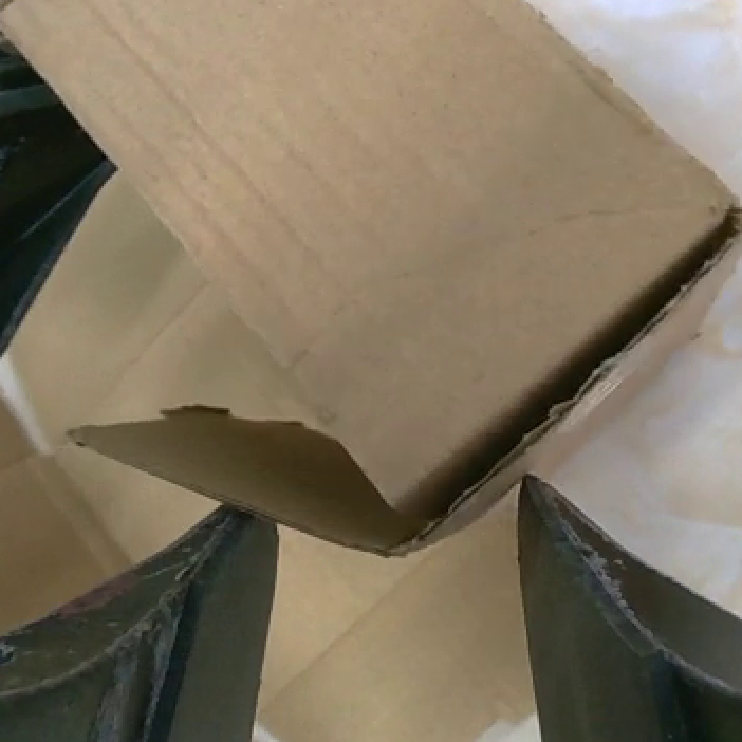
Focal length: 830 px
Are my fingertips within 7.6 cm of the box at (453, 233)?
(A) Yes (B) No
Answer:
A
